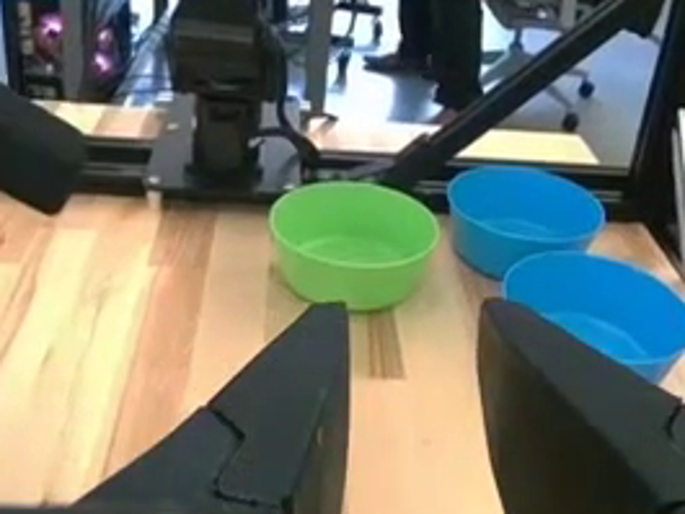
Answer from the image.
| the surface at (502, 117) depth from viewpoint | 67 cm. |
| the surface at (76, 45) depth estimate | 202 cm. |
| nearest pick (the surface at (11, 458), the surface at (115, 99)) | The surface at (11, 458). |
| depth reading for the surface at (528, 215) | 67 cm. |
